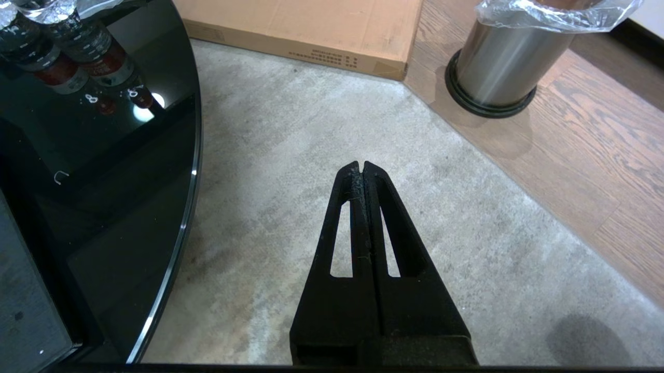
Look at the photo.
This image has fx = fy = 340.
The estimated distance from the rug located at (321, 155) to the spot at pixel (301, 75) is 24.8 centimeters.
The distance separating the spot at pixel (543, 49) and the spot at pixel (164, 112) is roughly 69.1 centimeters.
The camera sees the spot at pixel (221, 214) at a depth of 76.8 centimeters.
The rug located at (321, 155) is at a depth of 82.2 centimeters.
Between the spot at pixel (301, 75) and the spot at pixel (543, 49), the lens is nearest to the spot at pixel (543, 49).
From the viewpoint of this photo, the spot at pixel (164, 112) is 34.5 centimeters away.
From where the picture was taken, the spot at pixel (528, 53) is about 66.5 centimeters away.
